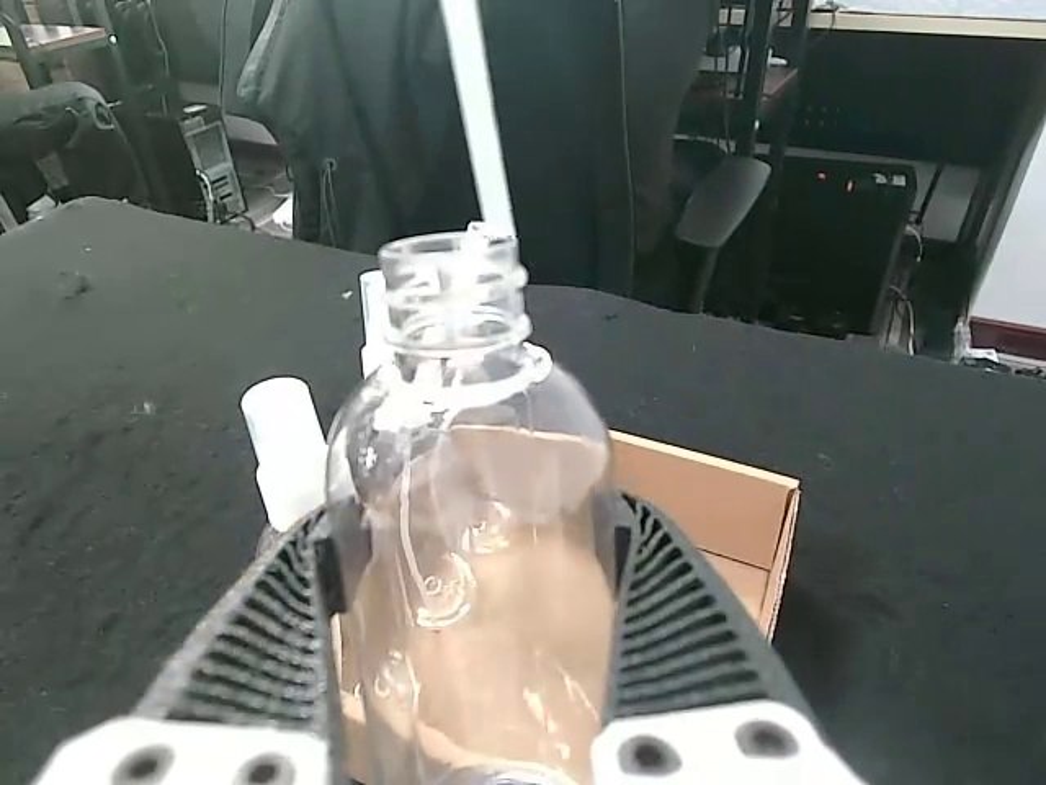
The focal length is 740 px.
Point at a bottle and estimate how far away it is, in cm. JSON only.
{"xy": [469, 448], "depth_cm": 10.8}
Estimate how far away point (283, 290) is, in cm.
51.8
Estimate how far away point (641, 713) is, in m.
0.08
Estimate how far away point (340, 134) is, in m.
0.63
